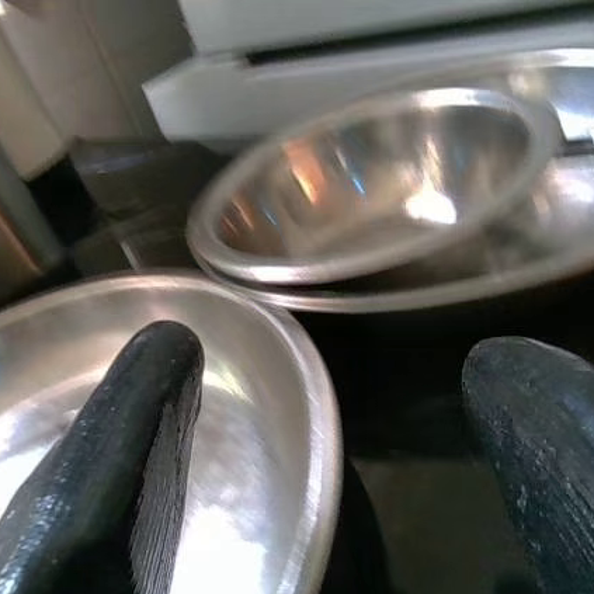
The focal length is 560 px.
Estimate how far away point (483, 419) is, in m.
0.09
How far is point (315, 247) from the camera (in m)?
0.22
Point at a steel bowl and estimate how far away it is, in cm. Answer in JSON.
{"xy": [392, 176], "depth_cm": 22.1}
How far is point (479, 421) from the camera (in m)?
0.09
